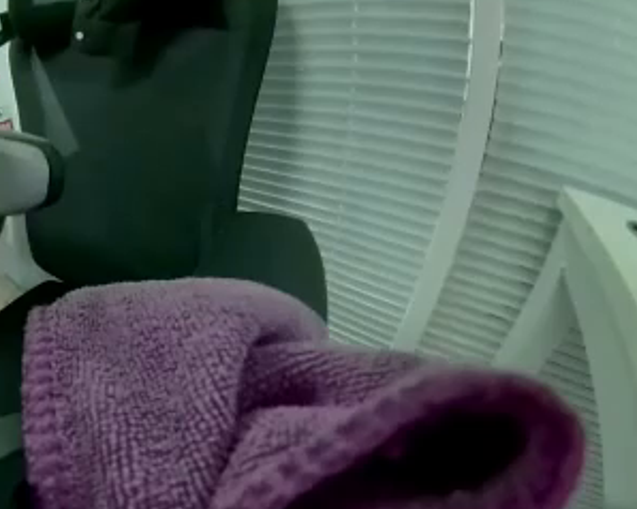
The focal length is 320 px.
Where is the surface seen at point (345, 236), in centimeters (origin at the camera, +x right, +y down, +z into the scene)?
(4.6, -3.1, 57.8)

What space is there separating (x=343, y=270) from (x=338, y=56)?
0.353m

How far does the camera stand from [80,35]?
313 millimetres

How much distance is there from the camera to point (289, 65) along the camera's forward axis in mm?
472

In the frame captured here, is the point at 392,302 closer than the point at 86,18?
No

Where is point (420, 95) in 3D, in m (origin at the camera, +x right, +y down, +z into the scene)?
(0.149, -0.208, 0.437)

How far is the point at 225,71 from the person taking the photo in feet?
1.347

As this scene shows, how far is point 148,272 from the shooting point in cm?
50.4

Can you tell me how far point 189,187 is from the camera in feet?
1.484

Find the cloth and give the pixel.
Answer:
[240, 424]

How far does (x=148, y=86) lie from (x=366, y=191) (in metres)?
0.380

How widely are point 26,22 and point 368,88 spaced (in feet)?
1.889

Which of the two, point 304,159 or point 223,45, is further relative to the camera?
point 304,159

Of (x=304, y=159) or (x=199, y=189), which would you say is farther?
(x=304, y=159)

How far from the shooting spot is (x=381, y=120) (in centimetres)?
47.3

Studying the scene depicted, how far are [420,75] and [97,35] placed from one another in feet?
1.500

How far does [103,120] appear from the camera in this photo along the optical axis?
0.416m

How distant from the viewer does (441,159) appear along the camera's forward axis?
0.466 meters
